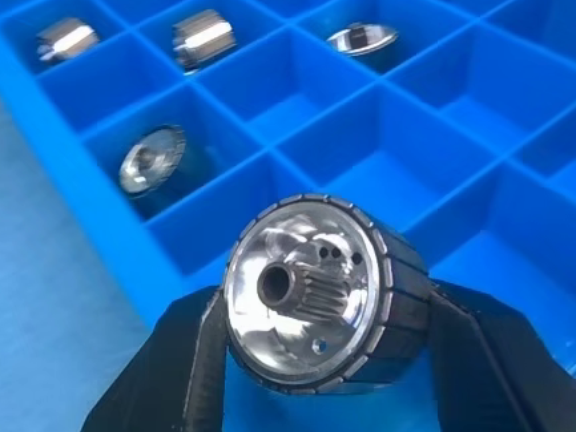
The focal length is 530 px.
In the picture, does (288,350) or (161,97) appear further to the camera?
(161,97)

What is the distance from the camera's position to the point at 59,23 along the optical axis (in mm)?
252

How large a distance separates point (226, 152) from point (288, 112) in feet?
0.14

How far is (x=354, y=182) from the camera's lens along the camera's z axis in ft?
0.67

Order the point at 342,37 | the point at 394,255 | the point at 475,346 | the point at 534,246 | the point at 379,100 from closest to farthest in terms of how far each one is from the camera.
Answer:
1. the point at 475,346
2. the point at 394,255
3. the point at 534,246
4. the point at 379,100
5. the point at 342,37

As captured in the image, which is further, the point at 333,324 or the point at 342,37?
the point at 342,37

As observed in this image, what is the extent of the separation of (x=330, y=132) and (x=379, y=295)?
0.361 ft

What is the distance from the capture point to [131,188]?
19.7cm

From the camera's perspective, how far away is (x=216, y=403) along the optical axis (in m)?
0.09

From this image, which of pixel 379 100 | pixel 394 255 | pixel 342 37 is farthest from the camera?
pixel 342 37

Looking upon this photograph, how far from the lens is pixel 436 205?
157 millimetres

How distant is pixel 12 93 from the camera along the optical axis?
0.20 m

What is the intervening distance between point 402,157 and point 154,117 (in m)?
0.10

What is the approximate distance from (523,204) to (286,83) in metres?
0.12

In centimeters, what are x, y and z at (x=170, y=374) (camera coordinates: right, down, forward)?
(-1.6, 2.2, 7.2)

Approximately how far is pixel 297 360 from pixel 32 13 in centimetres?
23.1

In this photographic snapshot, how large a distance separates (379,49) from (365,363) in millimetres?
167

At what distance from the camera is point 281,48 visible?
22.6 centimetres

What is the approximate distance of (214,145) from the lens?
0.21m

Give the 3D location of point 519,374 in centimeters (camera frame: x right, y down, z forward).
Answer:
(3.0, 2.1, 6.8)

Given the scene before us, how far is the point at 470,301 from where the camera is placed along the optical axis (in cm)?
8.9

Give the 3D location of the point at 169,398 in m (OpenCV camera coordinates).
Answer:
(-0.016, 0.024, 0.067)

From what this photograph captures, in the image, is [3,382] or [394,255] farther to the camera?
[3,382]
